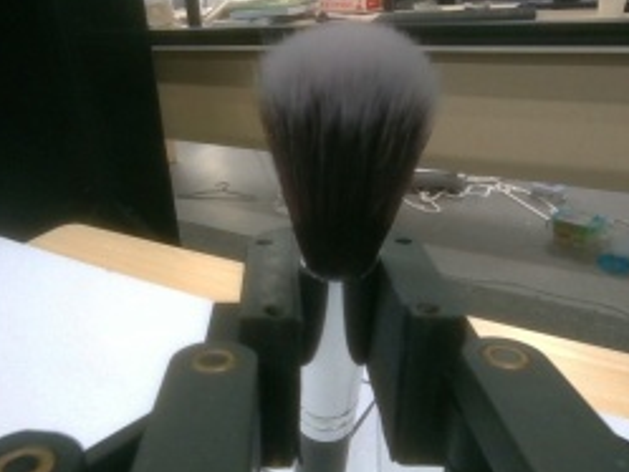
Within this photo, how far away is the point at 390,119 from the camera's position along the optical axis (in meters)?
0.070

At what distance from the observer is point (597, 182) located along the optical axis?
1463 millimetres

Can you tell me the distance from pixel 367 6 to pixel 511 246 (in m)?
0.923

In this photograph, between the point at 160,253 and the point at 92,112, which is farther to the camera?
the point at 92,112

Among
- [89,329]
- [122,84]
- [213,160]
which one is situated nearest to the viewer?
[89,329]

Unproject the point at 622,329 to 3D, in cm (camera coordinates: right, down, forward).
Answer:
(80.6, 24.5, 148.9)

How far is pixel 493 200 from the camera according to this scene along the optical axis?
2.213 metres

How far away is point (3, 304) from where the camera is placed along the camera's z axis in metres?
0.488

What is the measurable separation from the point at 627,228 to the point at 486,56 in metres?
0.874

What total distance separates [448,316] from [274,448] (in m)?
0.031

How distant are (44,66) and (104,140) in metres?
0.231

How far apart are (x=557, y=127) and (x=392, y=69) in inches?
59.74

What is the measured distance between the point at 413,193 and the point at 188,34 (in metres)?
1.235

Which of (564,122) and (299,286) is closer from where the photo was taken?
(299,286)

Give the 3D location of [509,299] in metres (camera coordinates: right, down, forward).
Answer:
(0.563, 0.184, 1.637)

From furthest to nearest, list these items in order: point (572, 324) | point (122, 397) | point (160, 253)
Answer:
point (572, 324) > point (160, 253) > point (122, 397)

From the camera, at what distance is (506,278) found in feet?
5.659

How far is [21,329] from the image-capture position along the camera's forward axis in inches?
17.78

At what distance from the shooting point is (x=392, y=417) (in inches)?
3.20

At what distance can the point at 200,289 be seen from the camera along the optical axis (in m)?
0.520

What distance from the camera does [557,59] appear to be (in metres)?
1.363

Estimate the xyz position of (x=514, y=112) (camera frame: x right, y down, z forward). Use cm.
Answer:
(51.7, -32.3, 146.4)

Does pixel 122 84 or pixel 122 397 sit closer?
pixel 122 397
